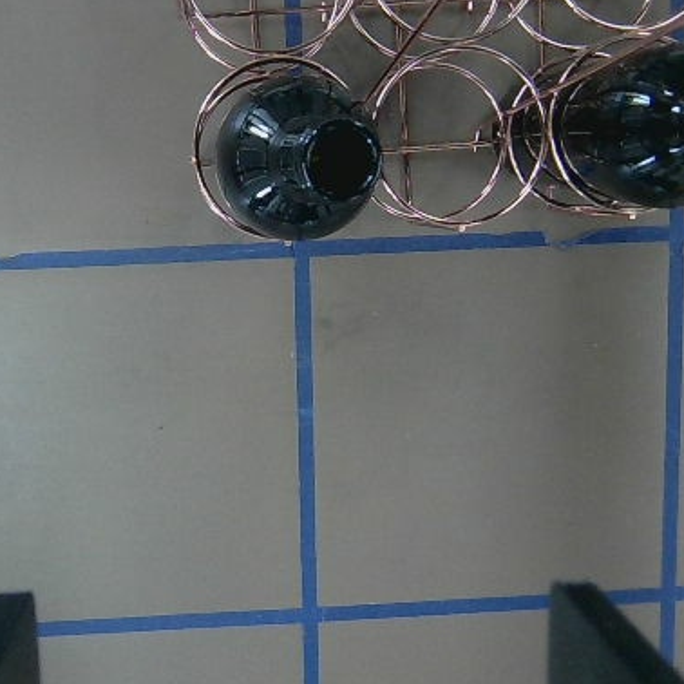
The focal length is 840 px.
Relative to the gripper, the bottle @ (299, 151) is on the right.
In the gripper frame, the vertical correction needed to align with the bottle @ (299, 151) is 9.5 cm up.
